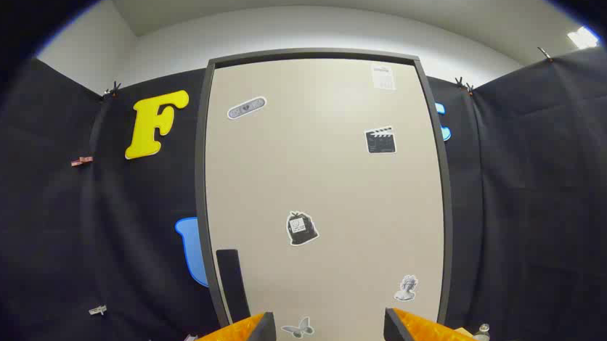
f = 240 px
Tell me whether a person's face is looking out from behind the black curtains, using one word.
No
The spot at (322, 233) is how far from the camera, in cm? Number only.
31.2
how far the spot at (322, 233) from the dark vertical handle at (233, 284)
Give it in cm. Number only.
15.7
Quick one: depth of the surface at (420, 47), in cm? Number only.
109.9
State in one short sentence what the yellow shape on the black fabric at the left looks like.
It is shaped like the letter F.
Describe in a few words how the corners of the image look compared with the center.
Darker and blurrier
